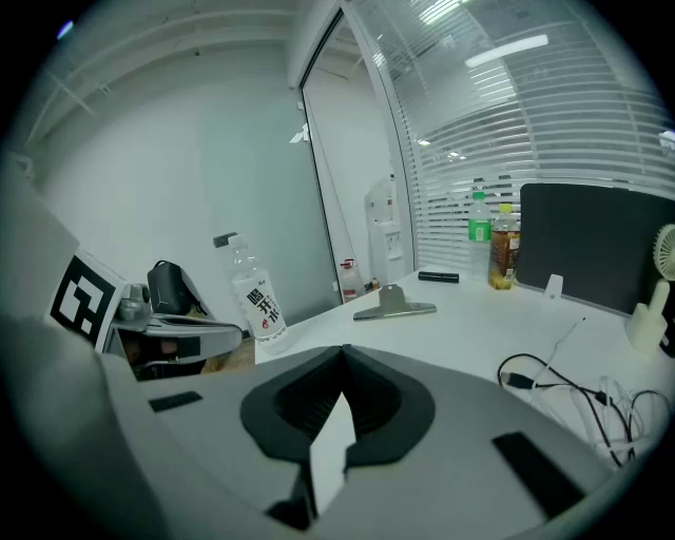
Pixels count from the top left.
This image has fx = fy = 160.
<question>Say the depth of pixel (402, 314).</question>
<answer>0.313 m</answer>
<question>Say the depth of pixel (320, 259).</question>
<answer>1.413 m</answer>
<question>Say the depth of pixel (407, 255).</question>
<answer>0.630 m</answer>
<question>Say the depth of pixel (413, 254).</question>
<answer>0.607 m</answer>
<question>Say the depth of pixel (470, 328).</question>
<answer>0.228 m</answer>
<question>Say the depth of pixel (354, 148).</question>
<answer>1.648 m</answer>
